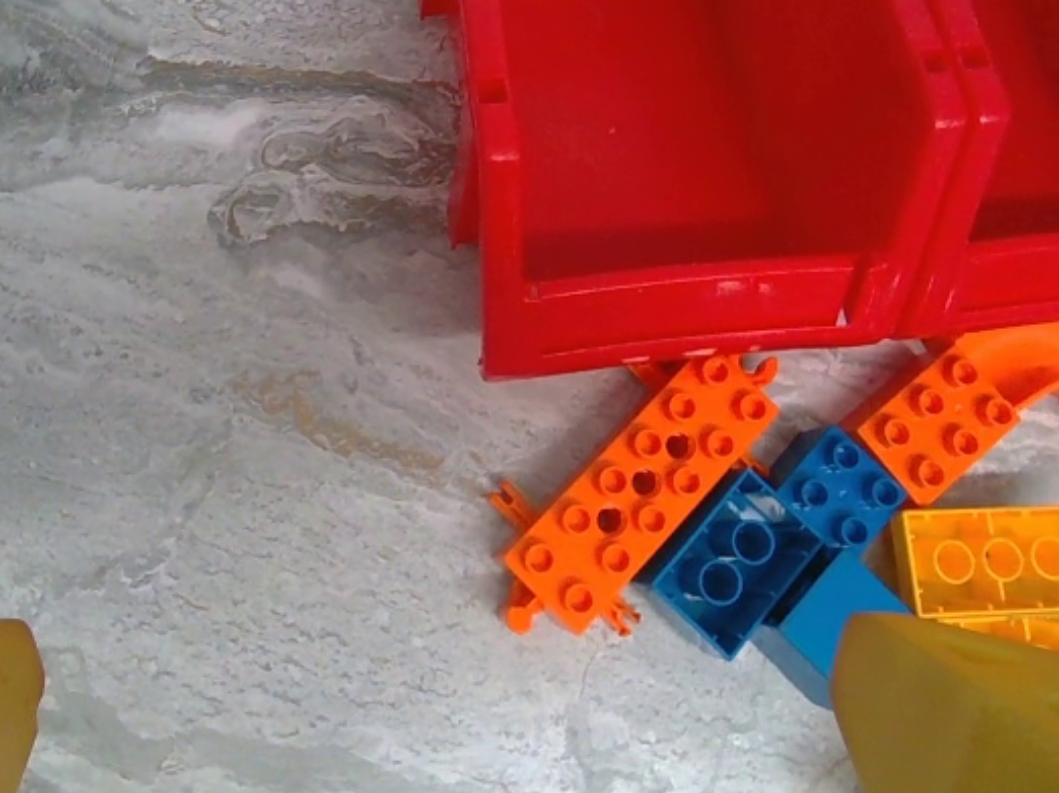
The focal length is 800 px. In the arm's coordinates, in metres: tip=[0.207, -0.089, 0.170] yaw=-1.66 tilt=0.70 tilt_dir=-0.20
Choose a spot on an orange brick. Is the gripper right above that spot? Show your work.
Orange brick: at (928, 433)
Where the gripper would land: (384, 604)
Error right in the picture ≈ 0.172 m
Error up in the picture ≈ 0.052 m
Picture right, in the arm's axes = (cos(yaw), sin(yaw)) = (cos(-1.66), sin(-1.66)) = (-0.089, -0.996)
Picture up, in the arm's axes = (-sin(yaw), cos(yaw)) = (0.996, -0.089)
Move = error right · picture right + error up · picture up = 0.172 · (-0.089, -0.996) + 0.052 · (0.996, -0.089) = (0.036, -0.176) m
Goal = tip + move = (0.207, -0.089) + (0.036, -0.176) = (0.243, -0.265) m
Length of the move = √(0.036² + (-0.176)²) = 0.180 m
Lined up (within 0.02 m)? 0.180 ≥ 0.02, so no
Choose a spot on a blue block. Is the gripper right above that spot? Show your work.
Blue block: at (739, 554)
Where the gripper would land: (384, 604)
Error right in the picture ≈ 0.104 m
Error up in the picture ≈ 0.014 m
Picture right, in the arm's axes = (cos(yaw), sin(yaw)) = (cos(-1.66), sin(-1.66)) = (-0.089, -0.996)
Picture up, in the arm's axes = (-sin(yaw), cos(yaw)) = (0.996, -0.089)
Move = error right · picture right + error up · picture up = 0.104 · (-0.089, -0.996) + 0.014 · (0.996, -0.089) = (0.005, -0.105) m
Goal = tip + move = (0.207, -0.089) + (0.005, -0.105) = (0.212, -0.194) m
Length of the move = √(0.005² + (-0.105)²) = 0.105 m
Lined up (within 0.02 m)? 0.105 ≥ 0.02, so no
